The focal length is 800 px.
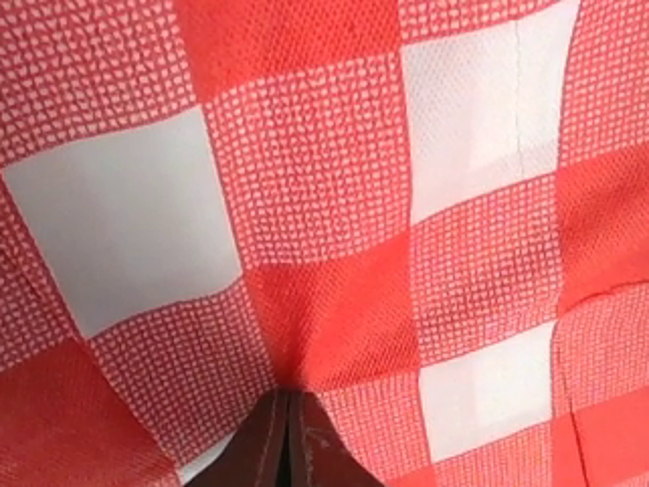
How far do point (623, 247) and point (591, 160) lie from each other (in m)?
0.022

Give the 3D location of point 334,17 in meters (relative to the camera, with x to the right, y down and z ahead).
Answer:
(0.001, -0.031, 0.111)

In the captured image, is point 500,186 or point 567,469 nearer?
point 500,186

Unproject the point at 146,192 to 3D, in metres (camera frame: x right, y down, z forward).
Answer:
(-0.026, -0.007, 0.114)

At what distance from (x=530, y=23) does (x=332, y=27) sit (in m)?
0.031

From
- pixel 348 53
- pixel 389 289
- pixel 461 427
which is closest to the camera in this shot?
pixel 348 53

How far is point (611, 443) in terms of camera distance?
177 mm

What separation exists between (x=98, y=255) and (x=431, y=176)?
5.3cm

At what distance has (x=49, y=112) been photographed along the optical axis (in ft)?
0.346

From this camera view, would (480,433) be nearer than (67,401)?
No

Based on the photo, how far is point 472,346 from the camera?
147mm

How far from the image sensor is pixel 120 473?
13.9 centimetres

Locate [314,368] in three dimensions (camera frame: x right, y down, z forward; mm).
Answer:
(-2, 22, 139)

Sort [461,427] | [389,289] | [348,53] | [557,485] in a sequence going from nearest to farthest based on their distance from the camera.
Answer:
[348,53], [389,289], [461,427], [557,485]

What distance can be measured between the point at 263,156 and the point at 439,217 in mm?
32

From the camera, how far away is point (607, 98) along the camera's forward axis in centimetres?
13.0

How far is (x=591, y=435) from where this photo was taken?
173 millimetres

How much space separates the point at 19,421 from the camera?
12.6 centimetres

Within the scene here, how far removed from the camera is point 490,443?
0.538 ft

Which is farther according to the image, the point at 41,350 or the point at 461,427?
the point at 461,427

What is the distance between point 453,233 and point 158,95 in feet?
0.176

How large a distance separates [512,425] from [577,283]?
3.4 centimetres

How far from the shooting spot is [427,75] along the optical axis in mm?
119
